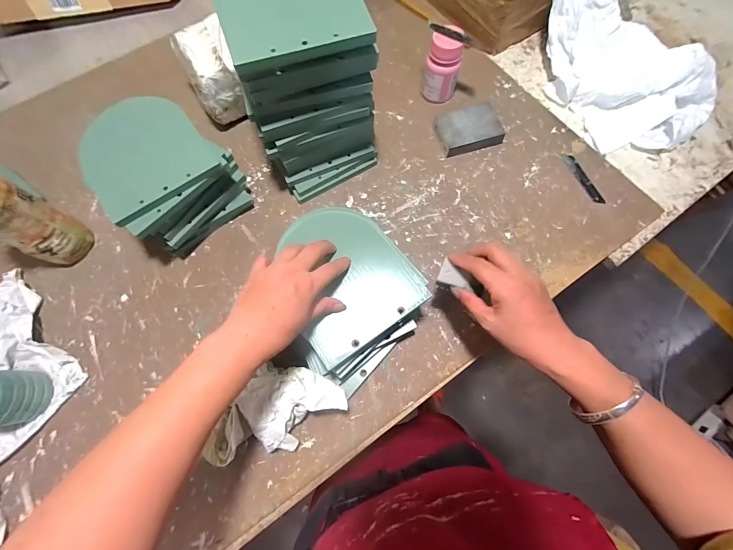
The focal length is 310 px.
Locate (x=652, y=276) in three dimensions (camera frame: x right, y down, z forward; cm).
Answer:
(121.7, 0.4, 131.7)

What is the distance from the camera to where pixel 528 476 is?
1.168 m

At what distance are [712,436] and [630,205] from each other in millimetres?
1267

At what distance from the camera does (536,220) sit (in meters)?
0.488

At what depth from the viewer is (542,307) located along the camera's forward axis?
295 millimetres

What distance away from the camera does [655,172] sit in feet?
1.717

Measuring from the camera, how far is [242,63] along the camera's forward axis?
30.3cm

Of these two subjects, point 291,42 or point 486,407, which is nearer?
point 291,42

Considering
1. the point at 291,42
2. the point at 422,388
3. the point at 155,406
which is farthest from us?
the point at 422,388

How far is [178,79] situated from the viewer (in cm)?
62.6

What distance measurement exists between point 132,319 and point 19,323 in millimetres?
136

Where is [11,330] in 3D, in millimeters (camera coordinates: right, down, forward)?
(-478, 75, 419)

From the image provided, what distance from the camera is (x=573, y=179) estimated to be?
508 millimetres

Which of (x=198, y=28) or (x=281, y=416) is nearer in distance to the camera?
(x=281, y=416)

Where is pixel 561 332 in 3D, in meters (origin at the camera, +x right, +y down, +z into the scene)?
(0.186, 0.054, 0.296)

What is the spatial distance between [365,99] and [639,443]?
463mm

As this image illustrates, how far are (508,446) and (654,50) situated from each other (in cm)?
126.4

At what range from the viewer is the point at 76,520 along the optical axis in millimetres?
179

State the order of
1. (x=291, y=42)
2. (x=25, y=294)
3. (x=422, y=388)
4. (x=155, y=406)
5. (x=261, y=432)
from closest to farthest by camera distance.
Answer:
(x=155, y=406), (x=291, y=42), (x=261, y=432), (x=422, y=388), (x=25, y=294)

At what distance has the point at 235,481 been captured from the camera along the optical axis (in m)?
0.388

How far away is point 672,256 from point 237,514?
1.780 meters

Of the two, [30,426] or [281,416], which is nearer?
[281,416]

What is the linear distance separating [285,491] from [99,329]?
1.155 ft
